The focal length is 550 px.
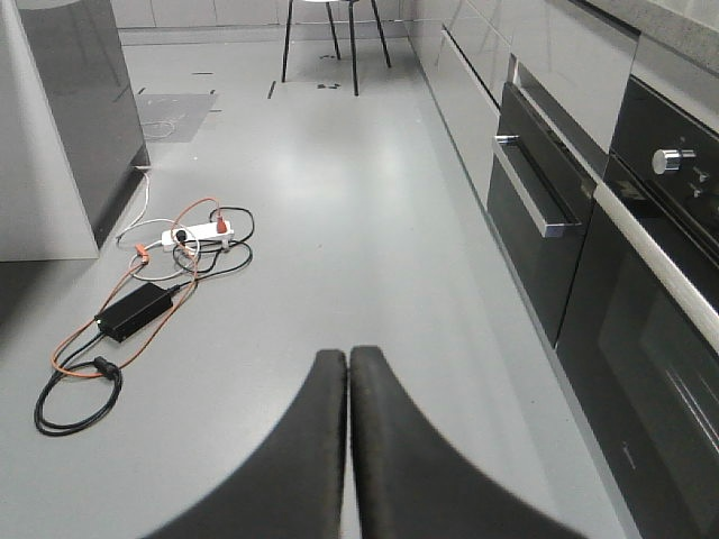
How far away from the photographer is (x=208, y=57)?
11.359ft

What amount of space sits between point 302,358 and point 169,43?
307.4 centimetres

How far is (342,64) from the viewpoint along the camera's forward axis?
328.6 centimetres

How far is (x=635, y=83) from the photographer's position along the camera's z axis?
819 mm

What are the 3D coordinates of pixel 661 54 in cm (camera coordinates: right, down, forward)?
(42.0, -25.6, 74.4)

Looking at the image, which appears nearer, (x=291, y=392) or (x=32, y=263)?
(x=291, y=392)

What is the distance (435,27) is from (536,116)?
4.852 ft

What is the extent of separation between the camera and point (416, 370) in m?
1.31

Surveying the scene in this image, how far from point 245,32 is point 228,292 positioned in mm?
2657

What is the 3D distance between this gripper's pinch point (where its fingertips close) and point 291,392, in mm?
1181

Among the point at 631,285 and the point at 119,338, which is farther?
the point at 119,338

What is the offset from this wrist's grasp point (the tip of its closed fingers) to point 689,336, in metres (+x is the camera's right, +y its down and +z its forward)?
(0.445, 0.086, 0.604)

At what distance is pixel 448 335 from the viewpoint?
55.11 inches

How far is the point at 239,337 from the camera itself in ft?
4.61

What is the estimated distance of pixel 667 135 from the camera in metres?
0.74

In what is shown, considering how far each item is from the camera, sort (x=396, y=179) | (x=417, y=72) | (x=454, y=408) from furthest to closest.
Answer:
(x=417, y=72) → (x=396, y=179) → (x=454, y=408)

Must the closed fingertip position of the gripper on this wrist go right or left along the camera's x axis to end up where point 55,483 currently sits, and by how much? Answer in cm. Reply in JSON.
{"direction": "left", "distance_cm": 56.1}

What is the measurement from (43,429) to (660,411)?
3.834ft

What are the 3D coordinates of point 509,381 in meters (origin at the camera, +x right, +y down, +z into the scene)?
(0.374, 0.309, 1.274)

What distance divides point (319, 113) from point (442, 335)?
156.9 centimetres

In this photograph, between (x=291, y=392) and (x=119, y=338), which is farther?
(x=119, y=338)

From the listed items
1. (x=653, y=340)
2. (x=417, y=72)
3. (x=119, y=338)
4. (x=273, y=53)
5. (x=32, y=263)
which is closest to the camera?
(x=653, y=340)

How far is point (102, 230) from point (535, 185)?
131.4cm

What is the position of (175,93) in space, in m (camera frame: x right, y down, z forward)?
(-0.895, -0.806, 2.937)

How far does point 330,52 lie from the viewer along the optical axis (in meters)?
3.51

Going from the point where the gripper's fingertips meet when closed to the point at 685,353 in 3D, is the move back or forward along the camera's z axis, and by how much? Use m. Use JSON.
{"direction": "forward", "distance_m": 0.617}

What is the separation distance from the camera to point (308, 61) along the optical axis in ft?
11.05
